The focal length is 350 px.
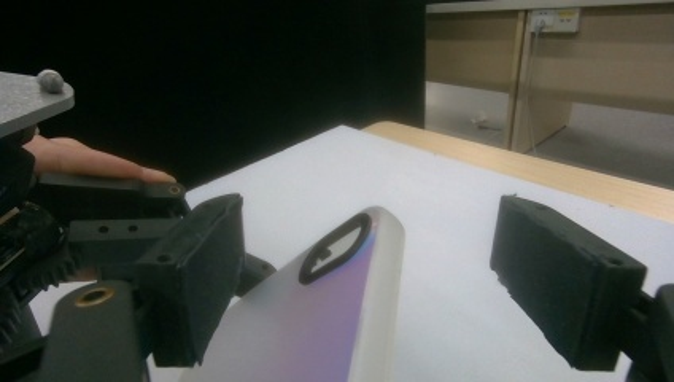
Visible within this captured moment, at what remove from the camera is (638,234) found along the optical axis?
0.283 meters

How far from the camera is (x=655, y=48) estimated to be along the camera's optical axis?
1.154 meters

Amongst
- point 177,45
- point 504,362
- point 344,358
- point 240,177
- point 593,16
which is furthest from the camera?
point 593,16

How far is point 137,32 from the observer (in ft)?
3.064

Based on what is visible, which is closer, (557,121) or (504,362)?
(504,362)

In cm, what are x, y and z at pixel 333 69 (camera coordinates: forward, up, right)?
(142.3, 51.0, -1.4)

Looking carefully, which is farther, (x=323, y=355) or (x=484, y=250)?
(x=484, y=250)

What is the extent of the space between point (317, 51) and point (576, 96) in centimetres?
106.2

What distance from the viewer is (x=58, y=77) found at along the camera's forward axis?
0.321 ft

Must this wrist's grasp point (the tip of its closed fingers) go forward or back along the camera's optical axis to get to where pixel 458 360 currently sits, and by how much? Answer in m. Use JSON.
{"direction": "forward", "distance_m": 0.102}

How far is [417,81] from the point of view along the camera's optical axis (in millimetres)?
1375

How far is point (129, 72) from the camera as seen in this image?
0.929m

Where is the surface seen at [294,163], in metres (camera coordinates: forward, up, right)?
(0.484, 0.042, -0.058)

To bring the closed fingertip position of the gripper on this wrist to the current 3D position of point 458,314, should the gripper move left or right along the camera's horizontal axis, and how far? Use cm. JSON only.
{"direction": "right", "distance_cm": 7.7}

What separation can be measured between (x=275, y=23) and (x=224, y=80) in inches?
11.42

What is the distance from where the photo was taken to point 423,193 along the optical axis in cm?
37.9

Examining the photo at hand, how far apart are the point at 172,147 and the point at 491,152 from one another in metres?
0.911

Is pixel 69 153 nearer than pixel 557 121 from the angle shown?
Yes

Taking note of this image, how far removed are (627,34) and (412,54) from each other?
2.387ft

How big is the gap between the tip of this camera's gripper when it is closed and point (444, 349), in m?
0.156

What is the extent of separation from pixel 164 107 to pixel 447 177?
2.981 feet

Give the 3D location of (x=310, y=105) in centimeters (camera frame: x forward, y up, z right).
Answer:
(140.8, 35.5, -10.5)

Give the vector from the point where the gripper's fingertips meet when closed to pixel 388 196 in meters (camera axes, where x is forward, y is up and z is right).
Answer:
(0.272, 0.004, 0.049)

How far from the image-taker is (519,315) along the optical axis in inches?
9.26

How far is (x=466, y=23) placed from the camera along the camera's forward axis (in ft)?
5.190

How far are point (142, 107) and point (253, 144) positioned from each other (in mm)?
385

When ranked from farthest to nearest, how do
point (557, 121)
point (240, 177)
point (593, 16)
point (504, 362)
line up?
point (557, 121) → point (593, 16) → point (240, 177) → point (504, 362)
